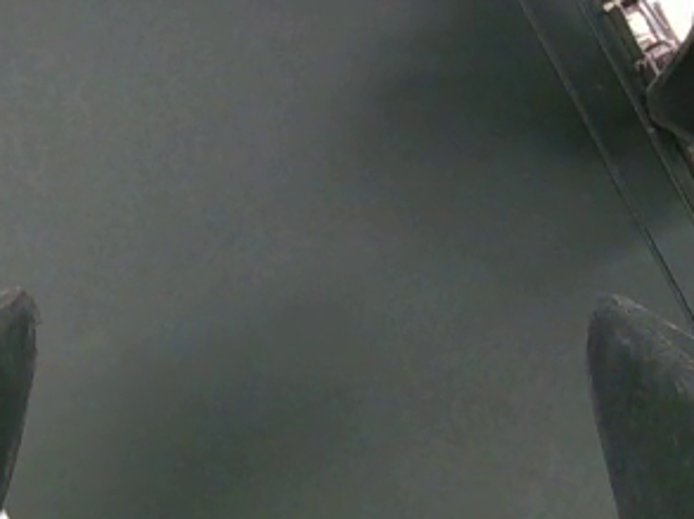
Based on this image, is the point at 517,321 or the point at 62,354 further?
the point at 517,321

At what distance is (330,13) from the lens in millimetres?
313

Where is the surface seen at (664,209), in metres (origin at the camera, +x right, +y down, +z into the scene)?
(0.114, -0.018, 0.332)

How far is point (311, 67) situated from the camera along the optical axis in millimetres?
313

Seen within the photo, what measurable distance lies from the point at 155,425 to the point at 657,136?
0.662ft

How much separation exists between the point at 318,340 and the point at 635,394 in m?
0.198

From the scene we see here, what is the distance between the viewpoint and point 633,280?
331 mm

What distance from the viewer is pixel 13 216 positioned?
301 millimetres

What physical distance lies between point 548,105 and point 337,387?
0.122 meters

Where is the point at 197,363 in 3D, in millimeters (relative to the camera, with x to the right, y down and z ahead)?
(-49, 34, 311)

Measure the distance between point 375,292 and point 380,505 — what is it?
0.237 ft

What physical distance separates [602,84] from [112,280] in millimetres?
183

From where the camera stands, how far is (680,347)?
11.7cm

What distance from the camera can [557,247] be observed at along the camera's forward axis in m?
0.327

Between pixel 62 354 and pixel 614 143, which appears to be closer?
pixel 62 354

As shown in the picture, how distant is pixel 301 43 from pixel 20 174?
0.336ft

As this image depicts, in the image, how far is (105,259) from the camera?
0.305 meters

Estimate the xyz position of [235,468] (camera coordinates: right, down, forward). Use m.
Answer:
(-0.037, 0.069, 0.314)

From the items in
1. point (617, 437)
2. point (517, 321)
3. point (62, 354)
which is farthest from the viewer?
point (517, 321)

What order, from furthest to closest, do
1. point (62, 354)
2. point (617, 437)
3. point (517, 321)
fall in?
point (517, 321) → point (62, 354) → point (617, 437)

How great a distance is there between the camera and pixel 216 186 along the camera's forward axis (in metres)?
0.310

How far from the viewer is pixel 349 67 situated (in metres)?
0.315
